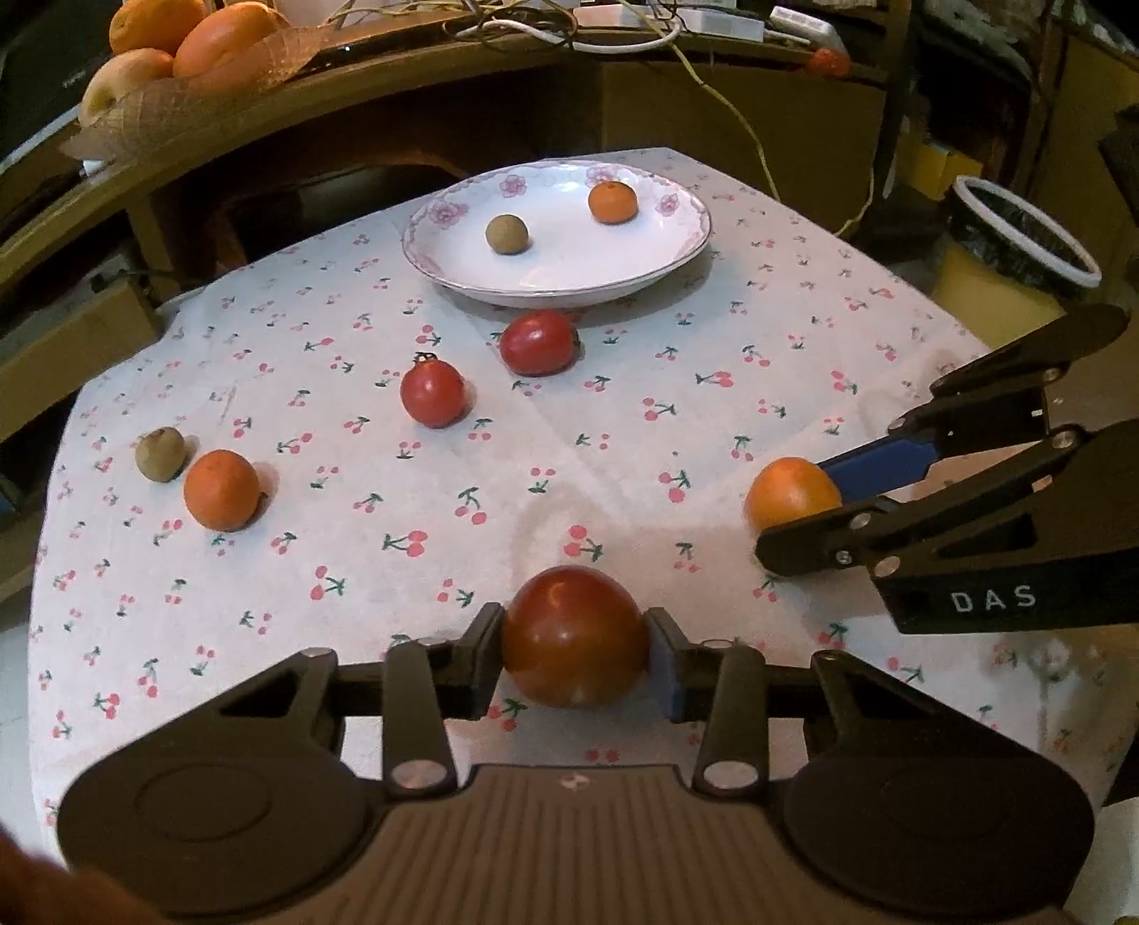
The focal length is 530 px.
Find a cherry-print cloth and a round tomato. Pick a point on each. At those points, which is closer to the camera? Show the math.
Cherry-print cloth: at (781, 345), depth ~ 25.4 cm
Round tomato: at (433, 390), depth ~ 21.7 cm
Compare the depths: 21.7 < 25.4
Closer to the camera: round tomato
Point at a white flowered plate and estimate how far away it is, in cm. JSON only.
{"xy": [579, 261], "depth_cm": 29.6}
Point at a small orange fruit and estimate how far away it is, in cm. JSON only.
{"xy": [223, 489], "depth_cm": 18.3}
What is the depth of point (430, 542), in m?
0.20
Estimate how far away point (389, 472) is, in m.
0.21
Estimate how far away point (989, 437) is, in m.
0.13
